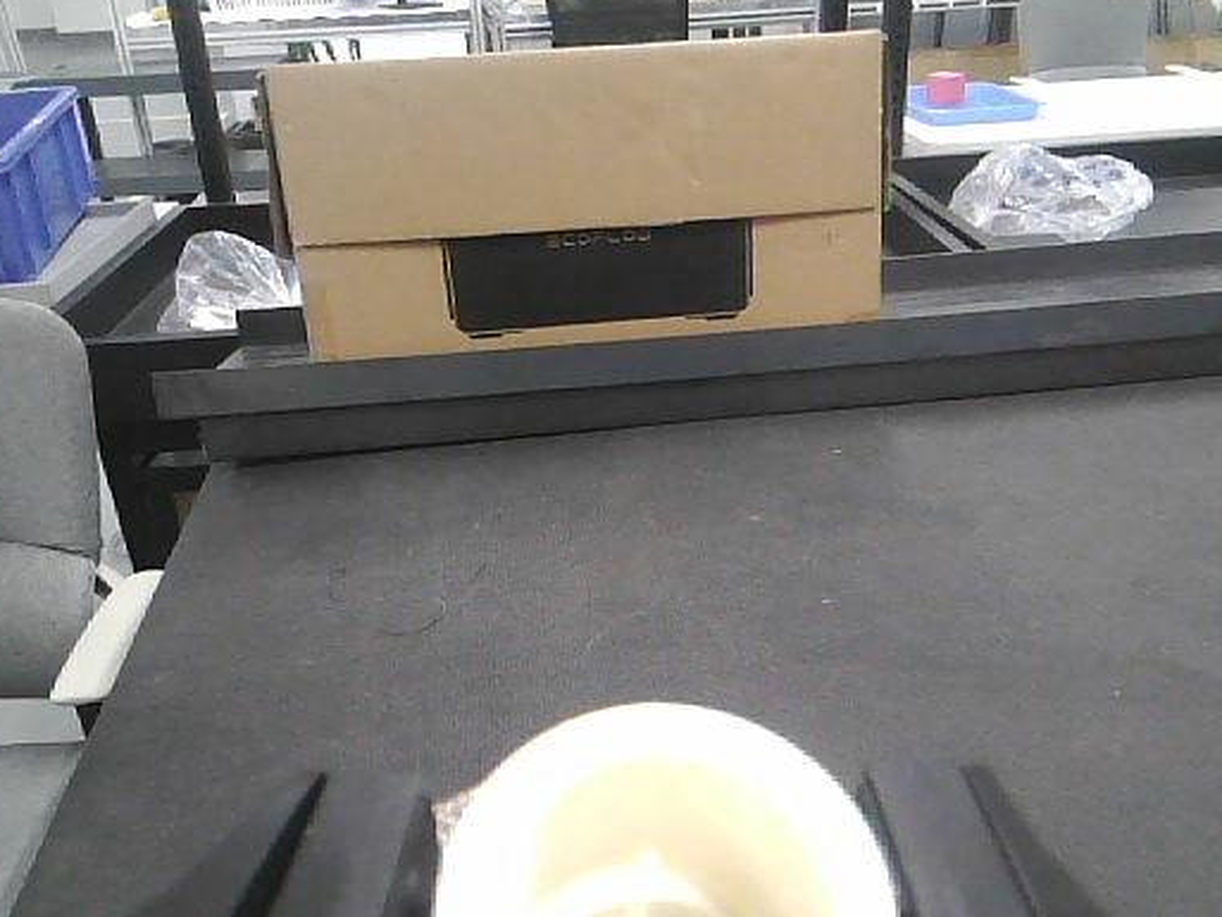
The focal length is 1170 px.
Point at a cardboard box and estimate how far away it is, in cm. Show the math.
Pixel: (577, 194)
Endpoints: (278, 215), (882, 175)
Size in pixels = √((882 − 278)² + (215 − 175)²) = 605 px
Real size ≈ 46.7 cm
Distance = focal length × real size / size in pixels = 1170 × 46.7 / 605 = 90.3 cm
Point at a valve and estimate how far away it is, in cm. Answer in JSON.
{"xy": [665, 915], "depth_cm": 10.9}
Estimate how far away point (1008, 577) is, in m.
0.752
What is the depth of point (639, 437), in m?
0.966
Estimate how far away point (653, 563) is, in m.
0.787
